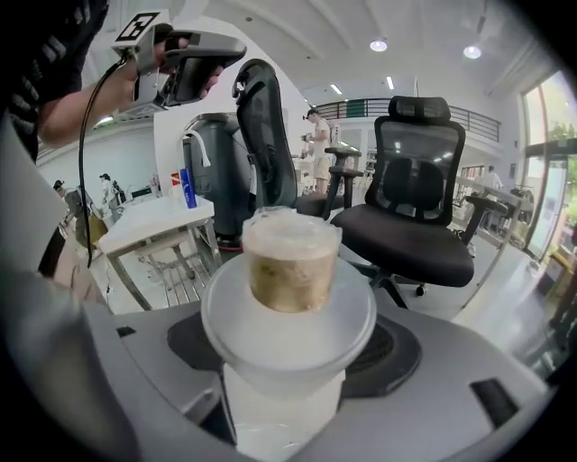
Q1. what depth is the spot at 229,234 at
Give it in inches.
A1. 40.4 in

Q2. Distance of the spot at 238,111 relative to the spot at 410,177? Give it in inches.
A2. 40.3 in

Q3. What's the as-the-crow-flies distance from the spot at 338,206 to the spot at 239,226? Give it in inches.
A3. 29.9 in

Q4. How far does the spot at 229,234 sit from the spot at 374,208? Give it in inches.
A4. 39.7 in

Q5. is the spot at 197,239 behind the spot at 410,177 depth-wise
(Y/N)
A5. Y

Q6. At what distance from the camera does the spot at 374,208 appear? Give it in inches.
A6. 25.1 in

